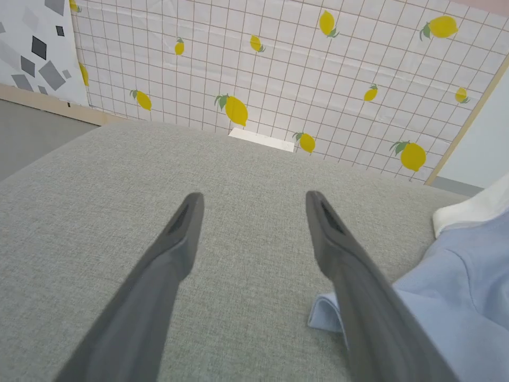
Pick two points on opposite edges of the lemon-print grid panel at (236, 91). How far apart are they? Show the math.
Real size ≈ 127.7 cm
Edge pixels: (87, 91), (484, 91)
Size in pixels = 484 − 87 = 397 px
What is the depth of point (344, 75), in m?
0.736
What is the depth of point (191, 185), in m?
0.266
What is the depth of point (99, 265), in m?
0.182
